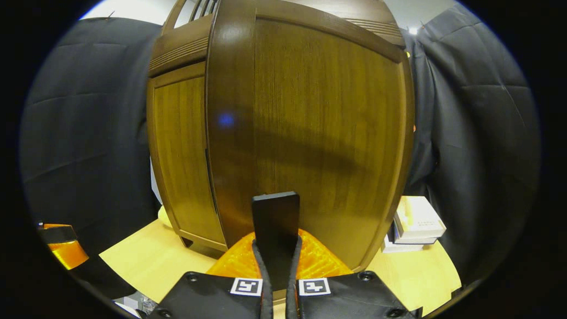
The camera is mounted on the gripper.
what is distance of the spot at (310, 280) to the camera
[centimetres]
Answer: Roughly 6.5 centimetres.
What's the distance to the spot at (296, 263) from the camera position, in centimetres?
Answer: Its depth is about 8.7 centimetres.
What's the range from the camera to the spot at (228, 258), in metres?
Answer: Maybe 0.090 metres.
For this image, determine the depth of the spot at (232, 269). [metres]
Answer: Approximately 0.078 metres.
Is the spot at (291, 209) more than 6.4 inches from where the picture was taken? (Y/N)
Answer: N.
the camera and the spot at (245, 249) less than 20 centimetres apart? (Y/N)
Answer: Y.
